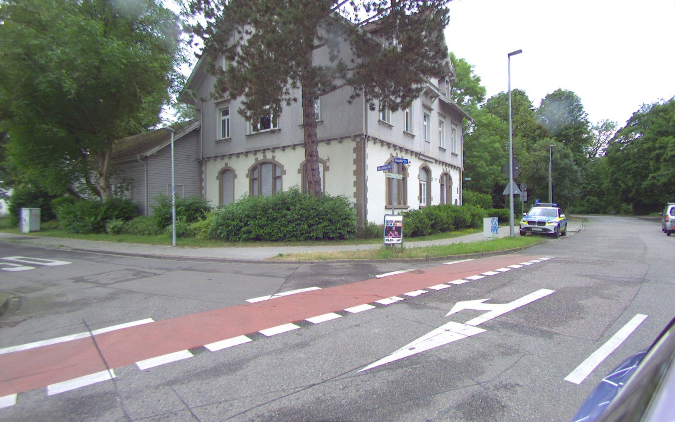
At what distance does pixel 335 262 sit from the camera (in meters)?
9.93

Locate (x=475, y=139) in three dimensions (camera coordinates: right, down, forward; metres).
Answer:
(19.23, -8.77, 46.98)

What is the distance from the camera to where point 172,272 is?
886cm

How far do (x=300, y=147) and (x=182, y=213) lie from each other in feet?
22.3

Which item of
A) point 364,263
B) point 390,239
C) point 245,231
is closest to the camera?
point 364,263

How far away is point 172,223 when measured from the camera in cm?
1736

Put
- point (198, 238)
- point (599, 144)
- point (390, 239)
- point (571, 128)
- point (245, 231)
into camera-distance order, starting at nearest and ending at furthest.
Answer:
point (390, 239), point (245, 231), point (198, 238), point (571, 128), point (599, 144)

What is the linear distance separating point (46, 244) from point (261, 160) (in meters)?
10.8

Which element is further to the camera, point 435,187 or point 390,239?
point 435,187

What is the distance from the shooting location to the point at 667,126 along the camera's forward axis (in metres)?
41.7

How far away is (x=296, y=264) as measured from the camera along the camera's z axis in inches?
378

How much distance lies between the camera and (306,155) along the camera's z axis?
14878mm

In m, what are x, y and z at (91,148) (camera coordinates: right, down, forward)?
(-13.49, -3.14, 19.50)

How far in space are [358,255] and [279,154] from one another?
35.2 feet

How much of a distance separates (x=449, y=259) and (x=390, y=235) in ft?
6.18

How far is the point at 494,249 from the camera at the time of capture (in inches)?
476

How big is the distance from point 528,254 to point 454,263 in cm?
360

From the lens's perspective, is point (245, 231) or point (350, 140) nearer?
point (245, 231)

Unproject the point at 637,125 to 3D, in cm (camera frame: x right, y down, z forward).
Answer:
(6255, -1602, 7158)

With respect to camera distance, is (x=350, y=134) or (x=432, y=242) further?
(x=350, y=134)

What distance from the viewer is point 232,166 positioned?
72.3ft

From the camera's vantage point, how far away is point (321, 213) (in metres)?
13.9

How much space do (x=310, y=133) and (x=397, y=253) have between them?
658 centimetres
